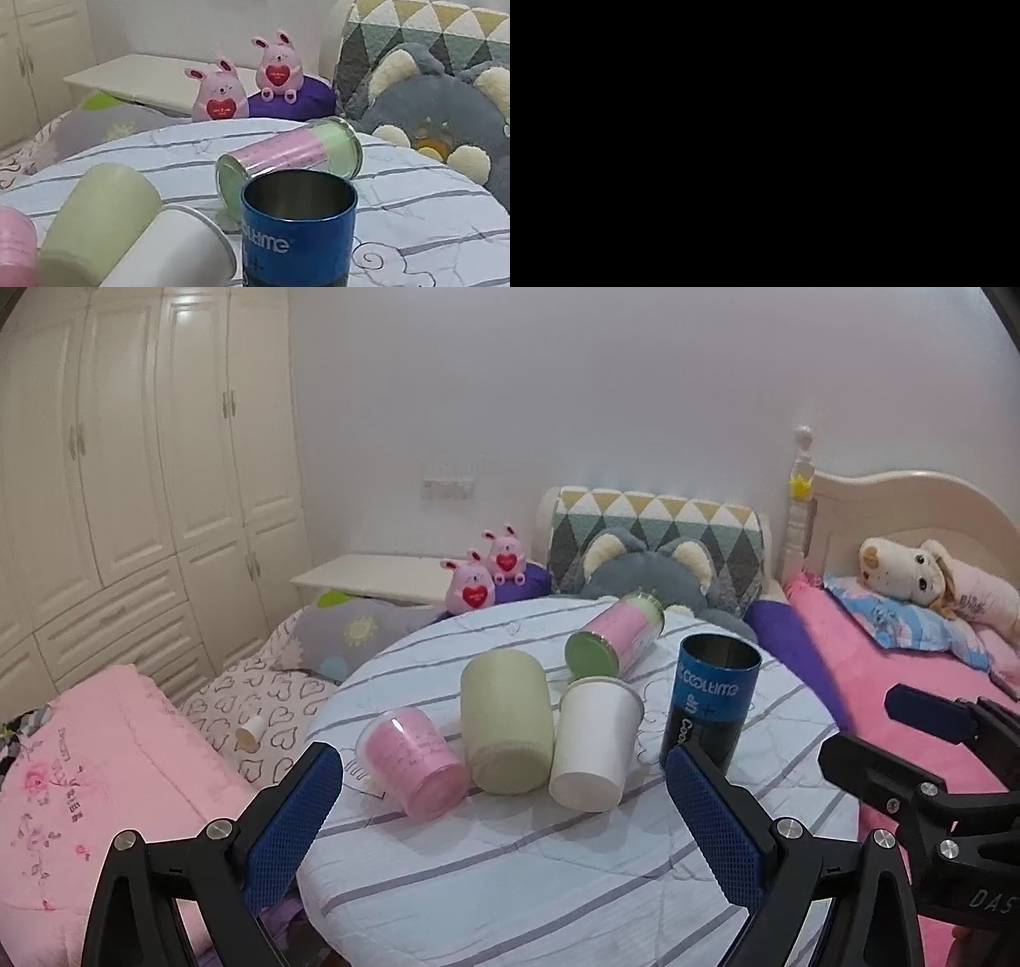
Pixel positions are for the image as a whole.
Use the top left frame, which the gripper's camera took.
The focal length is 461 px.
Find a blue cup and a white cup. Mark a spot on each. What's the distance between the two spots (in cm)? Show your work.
Blue cup: pixel (299, 266), depth ≈ 23.4 cm
White cup: pixel (161, 278), depth ≈ 28.3 cm
Gap across the image ≈ 7.8 cm
Depth gap = 28.3 - 23.4 = 4.9 cm
Distance = √(gap across the image² + depth gap²) = √(7.8² + 4.9²) = 9.2 cm
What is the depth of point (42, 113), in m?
2.115
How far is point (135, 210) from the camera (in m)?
0.353
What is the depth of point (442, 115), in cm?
85.5
